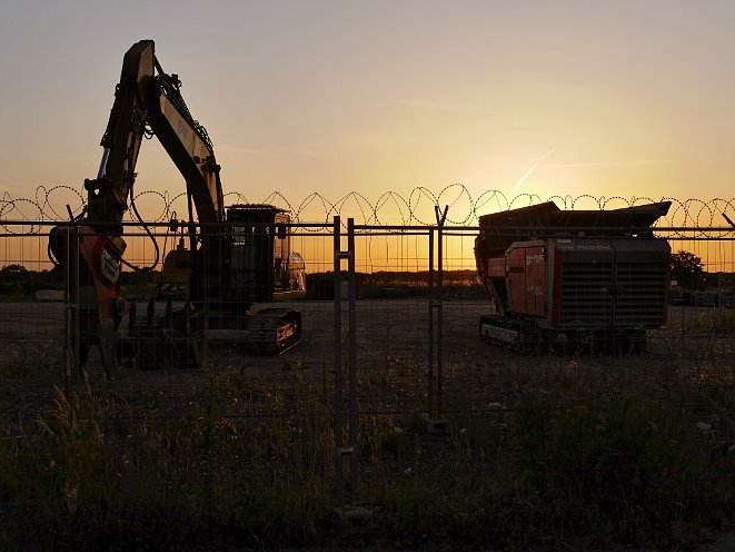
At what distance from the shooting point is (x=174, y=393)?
9070 mm

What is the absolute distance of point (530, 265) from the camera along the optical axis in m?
14.2

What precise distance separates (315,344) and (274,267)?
11.4 feet

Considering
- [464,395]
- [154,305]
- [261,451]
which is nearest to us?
[261,451]

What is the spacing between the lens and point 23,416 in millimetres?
8299

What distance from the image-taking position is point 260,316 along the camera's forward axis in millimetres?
13903

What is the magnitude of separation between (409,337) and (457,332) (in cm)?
239

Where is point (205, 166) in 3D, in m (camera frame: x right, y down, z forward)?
(-3.43, -2.31, 13.27)

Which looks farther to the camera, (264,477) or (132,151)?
(132,151)

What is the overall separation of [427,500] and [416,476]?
0.70 m

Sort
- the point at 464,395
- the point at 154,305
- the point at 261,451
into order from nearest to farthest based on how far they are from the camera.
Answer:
the point at 261,451 < the point at 464,395 < the point at 154,305

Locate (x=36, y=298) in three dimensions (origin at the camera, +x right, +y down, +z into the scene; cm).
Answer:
(-513, 35, 968)

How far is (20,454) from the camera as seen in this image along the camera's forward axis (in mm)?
4530

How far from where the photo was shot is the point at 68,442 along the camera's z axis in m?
4.83

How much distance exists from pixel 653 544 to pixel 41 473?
4365mm

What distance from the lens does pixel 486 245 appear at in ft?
58.2

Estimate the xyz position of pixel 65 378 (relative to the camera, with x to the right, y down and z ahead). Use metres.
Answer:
(-3.04, 1.04, 6.30)

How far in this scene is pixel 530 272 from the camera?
14.2m

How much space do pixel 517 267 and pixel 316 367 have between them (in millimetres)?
5632

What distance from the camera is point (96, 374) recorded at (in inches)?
442

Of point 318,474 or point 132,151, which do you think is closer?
point 318,474

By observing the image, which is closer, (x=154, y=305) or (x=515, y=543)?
(x=515, y=543)

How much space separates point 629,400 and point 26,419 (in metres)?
7.45
